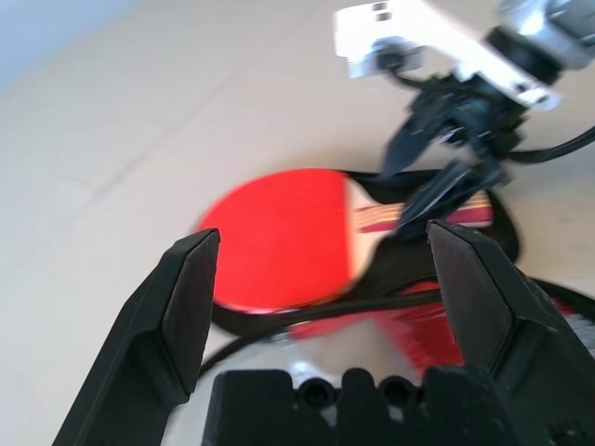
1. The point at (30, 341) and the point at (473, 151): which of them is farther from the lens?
the point at (30, 341)
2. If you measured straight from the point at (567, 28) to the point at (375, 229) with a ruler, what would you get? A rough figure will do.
about 18 cm
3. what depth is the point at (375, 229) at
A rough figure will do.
about 30 cm
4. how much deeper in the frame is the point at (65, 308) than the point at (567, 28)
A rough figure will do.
about 13 cm
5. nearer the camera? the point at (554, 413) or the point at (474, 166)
the point at (554, 413)
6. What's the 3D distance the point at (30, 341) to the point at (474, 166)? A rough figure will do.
about 39 cm
